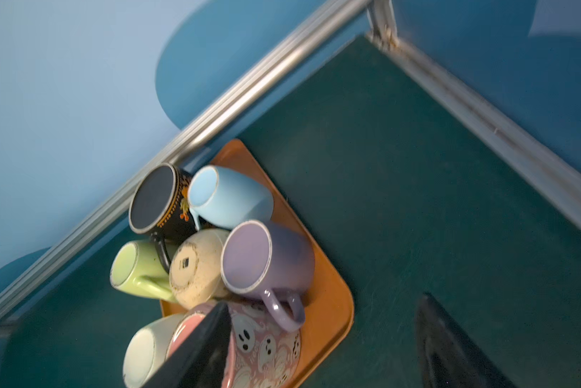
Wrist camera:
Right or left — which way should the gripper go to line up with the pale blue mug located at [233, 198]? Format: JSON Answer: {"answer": "left"}
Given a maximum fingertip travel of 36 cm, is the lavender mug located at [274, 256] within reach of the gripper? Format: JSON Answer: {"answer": true}
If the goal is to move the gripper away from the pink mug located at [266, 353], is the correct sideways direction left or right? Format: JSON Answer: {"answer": "right"}
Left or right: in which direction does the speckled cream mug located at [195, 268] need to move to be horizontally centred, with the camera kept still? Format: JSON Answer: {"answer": "right"}
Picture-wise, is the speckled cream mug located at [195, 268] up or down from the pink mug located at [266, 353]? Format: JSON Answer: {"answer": "up"}
